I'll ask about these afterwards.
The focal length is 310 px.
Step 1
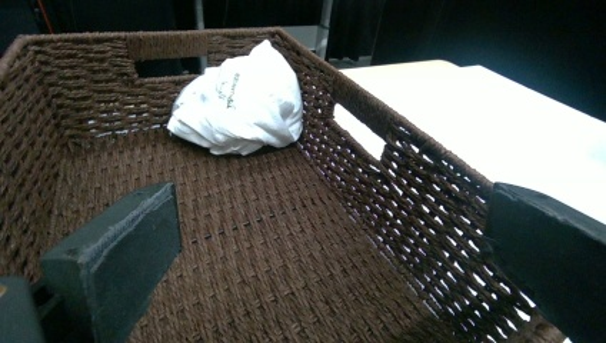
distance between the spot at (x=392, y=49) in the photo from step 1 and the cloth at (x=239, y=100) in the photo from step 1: 55 in
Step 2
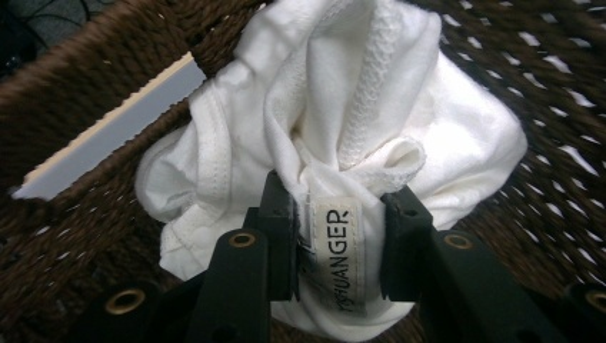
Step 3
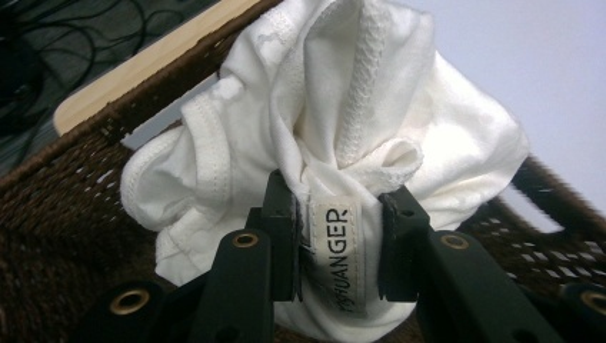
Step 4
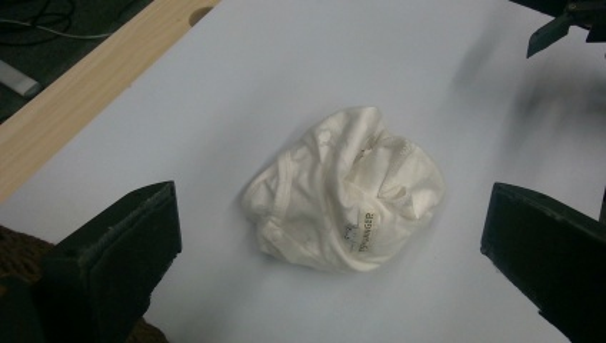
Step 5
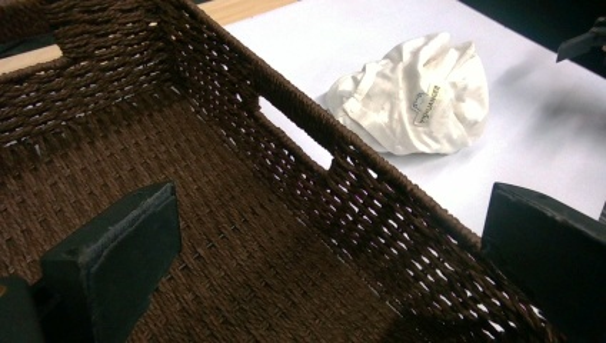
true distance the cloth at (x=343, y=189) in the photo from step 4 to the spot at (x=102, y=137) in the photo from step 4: 10 in
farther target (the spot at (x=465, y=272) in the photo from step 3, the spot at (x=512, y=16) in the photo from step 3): The spot at (x=512, y=16) in the photo from step 3
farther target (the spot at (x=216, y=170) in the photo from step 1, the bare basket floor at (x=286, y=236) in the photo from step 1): The spot at (x=216, y=170) in the photo from step 1
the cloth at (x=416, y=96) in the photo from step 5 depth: 11 in
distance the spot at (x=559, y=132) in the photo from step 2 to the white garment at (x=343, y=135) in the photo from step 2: 3 in
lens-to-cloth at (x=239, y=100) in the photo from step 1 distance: 12 in
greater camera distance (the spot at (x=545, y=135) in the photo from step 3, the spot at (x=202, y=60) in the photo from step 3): The spot at (x=545, y=135) in the photo from step 3
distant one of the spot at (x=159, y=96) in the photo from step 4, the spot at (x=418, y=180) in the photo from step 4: The spot at (x=159, y=96) in the photo from step 4
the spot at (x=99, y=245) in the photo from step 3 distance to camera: 10 in
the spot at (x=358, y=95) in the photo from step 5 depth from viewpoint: 13 in
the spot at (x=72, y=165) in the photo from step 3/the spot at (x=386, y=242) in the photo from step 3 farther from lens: The spot at (x=72, y=165) in the photo from step 3
